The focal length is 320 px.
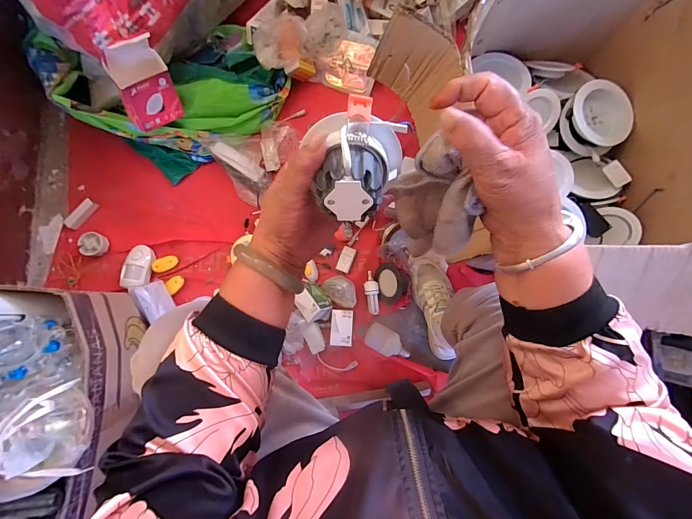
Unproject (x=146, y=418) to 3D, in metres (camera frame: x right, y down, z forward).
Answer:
(-0.156, 0.124, 0.253)

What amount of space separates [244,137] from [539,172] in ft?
2.525

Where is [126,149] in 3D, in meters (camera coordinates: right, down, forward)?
(-0.559, -0.282, 0.826)

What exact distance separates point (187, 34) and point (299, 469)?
980 millimetres

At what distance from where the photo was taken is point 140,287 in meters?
0.700

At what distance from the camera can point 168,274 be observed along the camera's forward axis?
79.3 cm

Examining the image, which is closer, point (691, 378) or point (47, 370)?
point (47, 370)

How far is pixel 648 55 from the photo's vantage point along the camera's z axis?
63.0 centimetres

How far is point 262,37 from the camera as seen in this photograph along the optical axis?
794 mm

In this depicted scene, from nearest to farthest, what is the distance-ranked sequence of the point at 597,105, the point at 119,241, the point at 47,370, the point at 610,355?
the point at 610,355 < the point at 47,370 < the point at 597,105 < the point at 119,241

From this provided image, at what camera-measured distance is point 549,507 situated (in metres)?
0.199

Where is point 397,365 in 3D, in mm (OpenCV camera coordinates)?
(122, 252, 769)

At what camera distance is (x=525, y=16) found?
614 millimetres

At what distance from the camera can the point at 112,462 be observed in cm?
24.5

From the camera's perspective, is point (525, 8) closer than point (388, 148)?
No

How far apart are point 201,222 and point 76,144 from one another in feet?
1.295

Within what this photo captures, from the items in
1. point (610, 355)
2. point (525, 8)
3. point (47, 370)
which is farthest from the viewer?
point (525, 8)

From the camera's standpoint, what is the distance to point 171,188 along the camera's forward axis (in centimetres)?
82.7

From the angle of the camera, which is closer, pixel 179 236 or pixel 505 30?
pixel 505 30

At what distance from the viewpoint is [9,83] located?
755 mm

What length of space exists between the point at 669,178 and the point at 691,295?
23.3 centimetres

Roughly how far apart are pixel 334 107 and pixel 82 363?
74.6 centimetres

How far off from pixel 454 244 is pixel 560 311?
0.307ft
